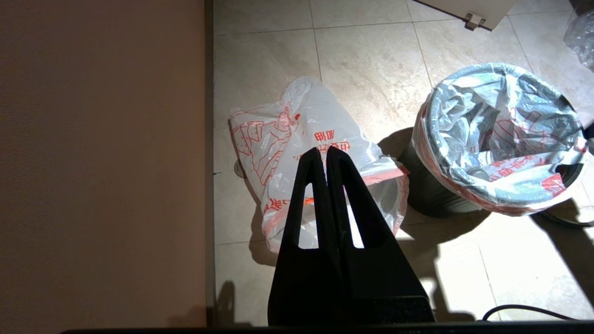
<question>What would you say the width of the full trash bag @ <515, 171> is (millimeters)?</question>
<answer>roughly 242 millimeters</answer>
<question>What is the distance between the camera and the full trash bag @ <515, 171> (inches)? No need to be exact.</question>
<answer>Roughly 18 inches from the viewpoint.</answer>
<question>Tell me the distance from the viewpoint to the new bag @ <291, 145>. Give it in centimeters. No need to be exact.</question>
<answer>Depth: 57 centimeters.</answer>
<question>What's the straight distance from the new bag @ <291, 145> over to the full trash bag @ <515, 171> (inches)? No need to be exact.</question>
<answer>Around 14 inches.</answer>
